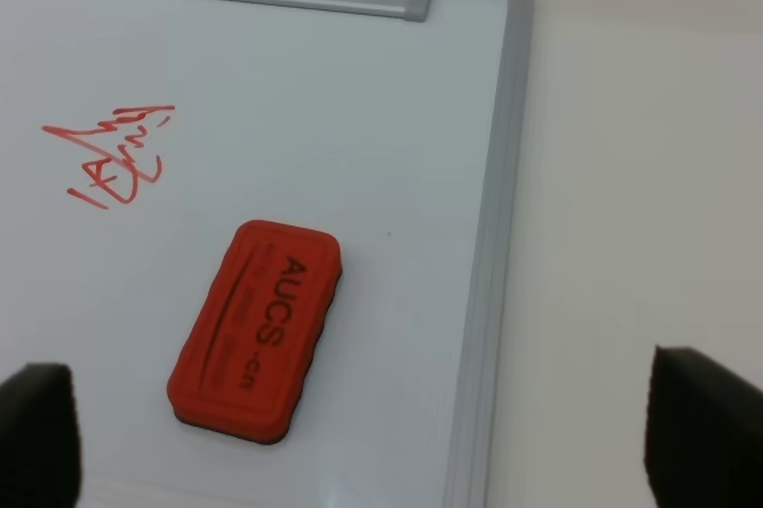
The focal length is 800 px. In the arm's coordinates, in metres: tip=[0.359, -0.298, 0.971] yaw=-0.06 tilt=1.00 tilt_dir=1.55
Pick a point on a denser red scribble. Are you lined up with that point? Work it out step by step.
Denser red scribble: pixel (111, 182)
Spot straight below the gripper: below the image
Error right in the image ~ -0.154 m
Error up in the image ~ 0.238 m
Image right, in the arm's axes = (cos(yaw), sin(yaw)) = (cos(-0.06), sin(-0.06)) = (0.998, -0.060)
Image up, in the arm's axes = (-sin(yaw), cos(yaw)) = (0.060, 0.998)
Move = error right * image right + error up * image up = -0.154 * (0.998, -0.060) + 0.238 * (0.060, 0.998) = (-0.139, 0.247) m
New position = tip + move = (0.359, -0.298) + (-0.139, 0.247) = (0.220, -0.051) m
Distance to move = sqrt((-0.139)**2 + 0.247**2) = 0.283 m
Lined up (within 0.02 m)? 0.283 >= 0.02, so no
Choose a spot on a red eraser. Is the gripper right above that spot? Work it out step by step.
Red eraser: pixel (258, 328)
Spot straight below the gripper: below the image
Error right in the image ~ -0.055 m
Error up in the image ~ 0.125 m
Image right, in the arm's axes = (cos(yaw), sin(yaw)) = (cos(-0.06), sin(-0.06)) = (0.998, -0.060)
Image up, in the arm's axes = (-sin(yaw), cos(yaw)) = (0.060, 0.998)
Move = error right * image right + error up * image up = -0.055 * (0.998, -0.060) + 0.125 * (0.060, 0.998) = (-0.047, 0.128) m
New position = tip + move = (0.359, -0.298) + (-0.047, 0.128) = (0.312, -0.170) m
Distance to move = sqrt((-0.047)**2 + 0.128**2) = 0.136 m
Lined up (within 0.02 m)? 0.136 >= 0.02, so no
